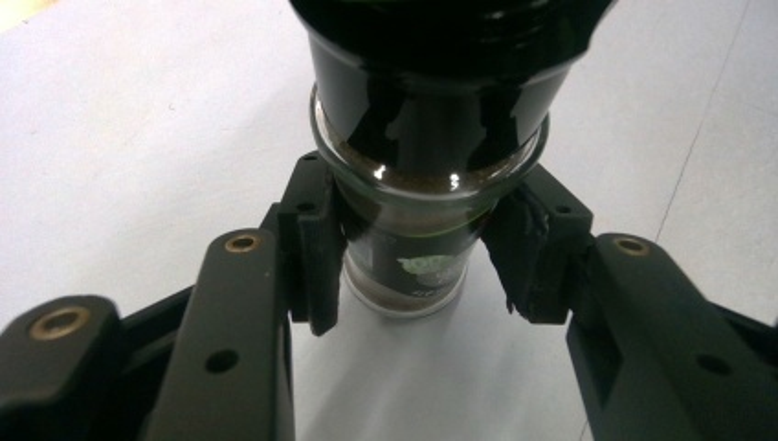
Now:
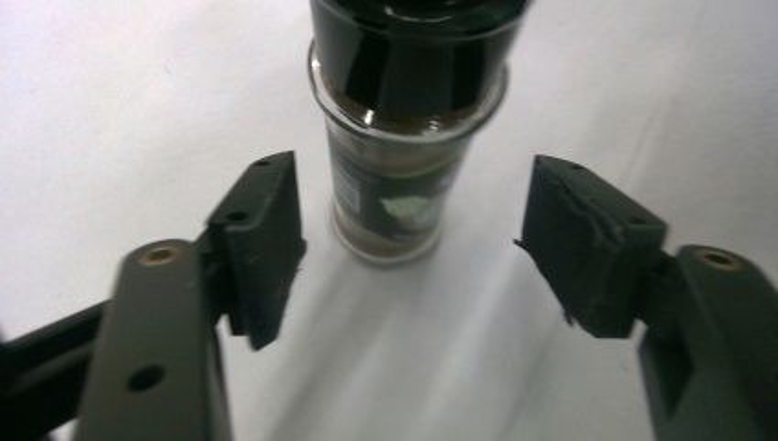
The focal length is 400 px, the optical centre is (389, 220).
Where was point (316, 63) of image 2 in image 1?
[320, 111]
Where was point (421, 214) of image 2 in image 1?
[443, 270]
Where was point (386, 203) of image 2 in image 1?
[404, 261]
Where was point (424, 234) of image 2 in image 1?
[446, 288]
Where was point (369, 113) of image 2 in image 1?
[381, 168]
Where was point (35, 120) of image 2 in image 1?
[34, 163]
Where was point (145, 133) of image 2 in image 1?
[146, 173]
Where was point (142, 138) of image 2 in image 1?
[142, 179]
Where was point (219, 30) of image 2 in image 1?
[224, 63]
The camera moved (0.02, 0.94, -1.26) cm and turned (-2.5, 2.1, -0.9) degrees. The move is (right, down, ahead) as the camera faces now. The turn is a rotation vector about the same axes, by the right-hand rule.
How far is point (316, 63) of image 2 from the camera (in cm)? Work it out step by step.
Same point in image 1: (320, 111)
Lens distortion: small
With the camera's turn undone = (320, 111) rotated by (2.5, -2.1, 0.9) degrees = (306, 90)
Shift in y = 90 - 63 = 27 px
Pixels from centre = 90 - 220 = -130 px
Depth = (focal length * move down - pixels from centre * move ahead) / shift = (400 * 0.94 - (-130) * (-1.26)) / 27 = (376 - 163.8) / 27 = 212.2 / 27 = 7.9 cm
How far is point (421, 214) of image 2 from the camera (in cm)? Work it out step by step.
Same point in image 1: (443, 270)
Lens distortion: small
With the camera's turn undone = (443, 270) rotated by (2.5, -2.1, 0.9) degrees = (427, 253)
Shift in y = 253 - 214 = 39 px
Pixels from centre = 253 - 220 = 33 px
Depth = (focal length * move down - pixels from centre * move ahead) / shift = (400 * 0.94 - 33 * (-1.26)) / 39 = (376 - (-41.58)) / 39 = 417.58 / 39 = 10.7 cm
